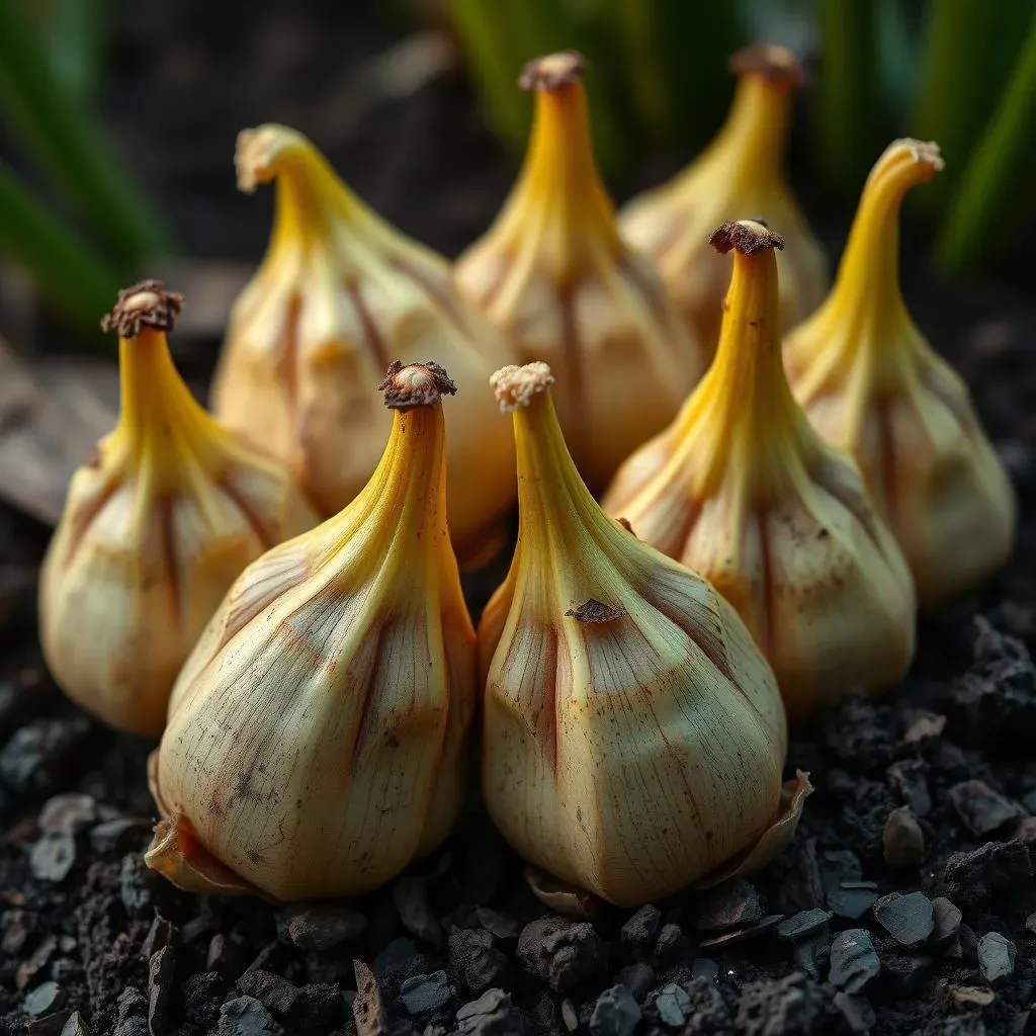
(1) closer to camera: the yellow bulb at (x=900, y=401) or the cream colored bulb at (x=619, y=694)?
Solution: The cream colored bulb
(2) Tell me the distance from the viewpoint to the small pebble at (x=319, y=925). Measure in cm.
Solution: Around 24.4 centimeters
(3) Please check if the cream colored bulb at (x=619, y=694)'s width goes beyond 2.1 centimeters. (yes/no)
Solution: Yes
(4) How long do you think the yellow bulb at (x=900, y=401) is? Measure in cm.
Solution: Around 5.6 centimeters
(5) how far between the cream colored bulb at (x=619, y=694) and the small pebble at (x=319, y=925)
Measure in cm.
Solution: Around 4.7 centimeters
